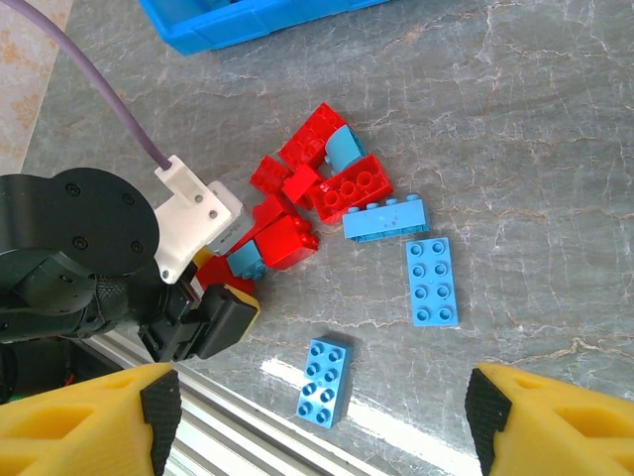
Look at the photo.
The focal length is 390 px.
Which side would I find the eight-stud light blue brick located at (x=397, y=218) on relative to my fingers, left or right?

right

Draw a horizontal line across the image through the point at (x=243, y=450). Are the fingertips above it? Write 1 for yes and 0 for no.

1

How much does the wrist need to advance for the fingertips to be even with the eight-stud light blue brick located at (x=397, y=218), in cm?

~19.7cm

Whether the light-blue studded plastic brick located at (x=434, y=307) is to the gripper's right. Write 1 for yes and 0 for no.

1

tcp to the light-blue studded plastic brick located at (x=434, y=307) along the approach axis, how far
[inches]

~6.5in

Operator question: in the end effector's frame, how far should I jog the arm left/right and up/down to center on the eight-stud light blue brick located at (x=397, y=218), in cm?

right by 5.7cm / down by 4.3cm

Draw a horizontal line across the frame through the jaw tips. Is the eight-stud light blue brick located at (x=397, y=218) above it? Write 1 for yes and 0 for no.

1

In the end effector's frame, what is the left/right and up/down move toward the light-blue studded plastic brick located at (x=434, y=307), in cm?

right by 8.4cm / down by 10.2cm

